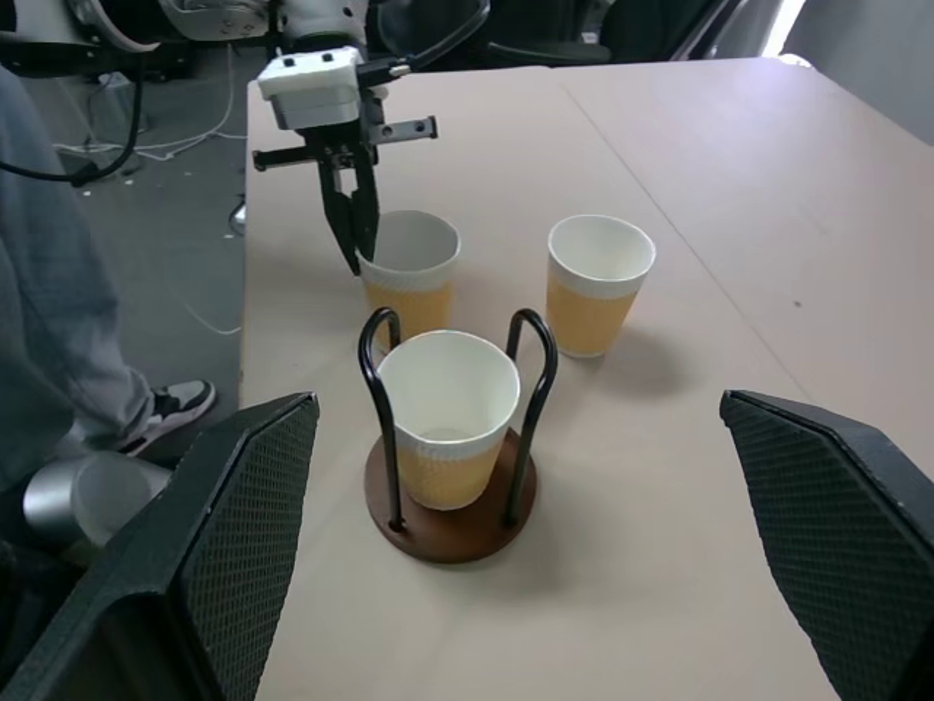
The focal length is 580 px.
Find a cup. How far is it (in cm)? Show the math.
Position in the image: (601, 256)
Edge pixels: (597, 355), (603, 216)
Size in the image = √((603 − 597)² + (355 − 216)²) = 139 px
Physical size ≈ 10.1 cm
Distance = focal length × physical size ÷ size in the image = 580 × 10.1 ÷ 139 = 42.1 cm
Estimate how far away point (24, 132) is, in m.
0.731
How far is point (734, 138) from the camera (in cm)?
69.3
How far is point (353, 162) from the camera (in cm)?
36.1
